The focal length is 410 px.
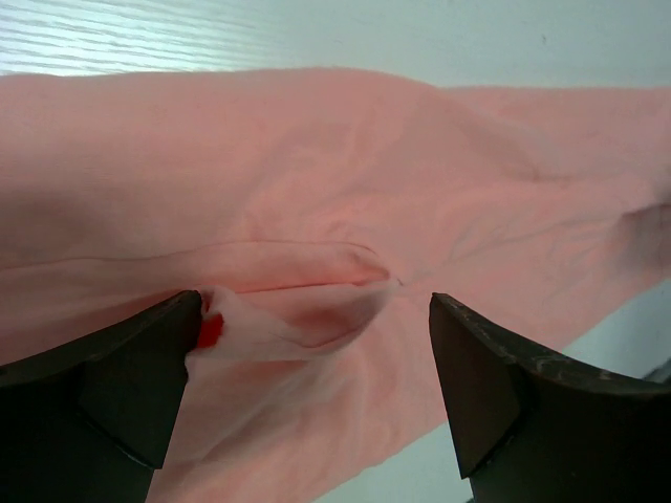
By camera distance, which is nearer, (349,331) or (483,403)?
(483,403)

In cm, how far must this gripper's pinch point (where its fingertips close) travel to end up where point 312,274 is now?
3.0

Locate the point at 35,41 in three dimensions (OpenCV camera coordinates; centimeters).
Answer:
(-9.1, -6.6, 12.6)

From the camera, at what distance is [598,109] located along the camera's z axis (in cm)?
31.0

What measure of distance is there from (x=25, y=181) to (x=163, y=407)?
3.03 inches

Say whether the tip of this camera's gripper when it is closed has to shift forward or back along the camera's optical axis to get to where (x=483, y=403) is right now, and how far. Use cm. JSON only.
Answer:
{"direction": "back", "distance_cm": 5.3}

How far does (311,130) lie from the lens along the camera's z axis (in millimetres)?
173

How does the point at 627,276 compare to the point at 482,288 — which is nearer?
the point at 482,288

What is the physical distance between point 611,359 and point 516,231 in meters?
0.27

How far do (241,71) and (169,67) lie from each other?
0.090ft

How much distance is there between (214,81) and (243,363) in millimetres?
114

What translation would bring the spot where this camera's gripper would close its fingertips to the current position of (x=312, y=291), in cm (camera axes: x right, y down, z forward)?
(-0.1, -0.2, 2.4)

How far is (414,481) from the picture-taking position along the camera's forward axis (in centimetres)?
27.9

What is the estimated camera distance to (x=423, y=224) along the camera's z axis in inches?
8.58

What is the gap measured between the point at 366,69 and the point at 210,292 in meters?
0.12

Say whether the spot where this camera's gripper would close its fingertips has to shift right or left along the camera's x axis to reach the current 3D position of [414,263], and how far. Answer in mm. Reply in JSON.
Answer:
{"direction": "right", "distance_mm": 51}

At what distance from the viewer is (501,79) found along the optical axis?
24.6cm

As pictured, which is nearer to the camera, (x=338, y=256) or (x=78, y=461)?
(x=78, y=461)

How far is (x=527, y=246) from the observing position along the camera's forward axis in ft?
0.95

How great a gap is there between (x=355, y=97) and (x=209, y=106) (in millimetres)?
67

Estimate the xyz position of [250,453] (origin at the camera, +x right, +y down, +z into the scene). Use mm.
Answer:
(-37, 94, 194)

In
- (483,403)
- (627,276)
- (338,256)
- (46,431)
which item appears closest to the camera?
(46,431)

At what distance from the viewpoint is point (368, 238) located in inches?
7.68

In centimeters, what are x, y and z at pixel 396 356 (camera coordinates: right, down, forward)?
(4.0, 5.9, 24.0)

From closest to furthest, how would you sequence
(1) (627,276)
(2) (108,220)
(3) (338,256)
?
(2) (108,220)
(3) (338,256)
(1) (627,276)

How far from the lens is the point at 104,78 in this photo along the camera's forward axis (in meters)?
0.13

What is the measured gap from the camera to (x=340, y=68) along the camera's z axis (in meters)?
0.18
